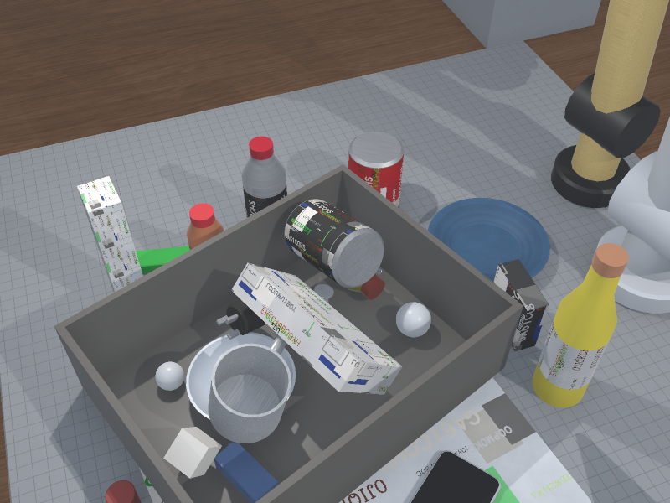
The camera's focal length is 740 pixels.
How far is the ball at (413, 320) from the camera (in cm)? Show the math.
Real span ≈ 4.1 cm
Endpoints: (413, 302), (413, 336)
Span in the image = 336 - 302 = 34 px
Depth = focal length * real span / span in the image = 740 * 4.1 / 34 = 89.2 cm
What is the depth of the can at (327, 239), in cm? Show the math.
Real span ≈ 12.5 cm
Endpoints: (289, 216), (377, 269)
Span in the image = sqrt((377 - 289)^2 + (269 - 216)^2) = 103 px
Depth = focal length * real span / span in the image = 740 * 12.5 / 103 = 89.8 cm
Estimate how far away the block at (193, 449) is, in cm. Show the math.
Real span ≈ 4.4 cm
Endpoints: (180, 470), (204, 433)
Span in the image = sqrt((204 - 180)^2 + (470 - 433)^2) = 44 px
Depth = focal length * real span / span in the image = 740 * 4.4 / 44 = 74.0 cm
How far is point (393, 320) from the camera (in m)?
0.934
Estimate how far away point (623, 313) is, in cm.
94.8
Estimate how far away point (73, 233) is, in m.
1.041
